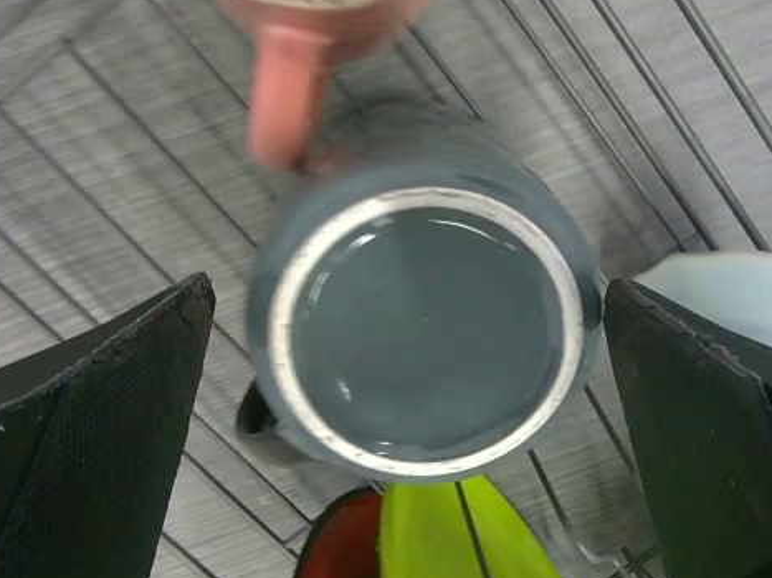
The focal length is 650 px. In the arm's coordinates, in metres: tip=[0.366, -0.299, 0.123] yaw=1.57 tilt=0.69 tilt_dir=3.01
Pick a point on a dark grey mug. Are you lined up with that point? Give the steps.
Dark grey mug: at (425, 296)
Spot straight below the gripper: (415, 287)
Offset right in the picture ≈ 0.001 m
Offset up in the picture ≈ 0.000 m
Picture right, in the arm's axes = (cos(yaw), sin(yaw)) = (cos(1.57), sin(1.57)) = (0.001, 1.000)
Picture up, in the arm's axes = (-sin(yaw), cos(yaw)) = (-1.000, 0.001)
Move = offset right × picture right + offset up × picture up = 0.001 × (0.001, 1.000) + 0.000 × (-1.000, 0.001) = (0.000, 0.001) m
Goal = tip + move = (0.366, -0.299) + (0.000, 0.001) = (0.366, -0.298) m
Length of the move = √(0.000² + 0.001²) = 0.001 m
Lined up (within 0.02 m)? 0.001 < 0.02, so yes
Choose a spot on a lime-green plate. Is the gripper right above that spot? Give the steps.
Lime-green plate: at (430, 563)
Spot straight below the gripper: (415, 287)
Offset right in the picture ≈ 0.006 m
Offset up in the picture ≈ -0.092 m
Picture right, in the arm's axes = (cos(yaw), sin(yaw)) = (cos(1.57), sin(1.57)) = (0.001, 1.000)
Picture up, in the arm's axes = (-sin(yaw), cos(yaw)) = (-1.000, 0.001)
Move = offset right × picture right + offset up × picture up = 0.006 × (0.001, 1.000) + (-0.092) × (-1.000, 0.001) = (0.092, 0.006) m
Goal = tip + move = (0.366, -0.299) + (0.092, 0.006) = (0.458, -0.293) m
Length of the move = √(0.092² + 0.006²) = 0.092 m
Lined up (within 0.02 m)? 0.092 ≥ 0.02, so no
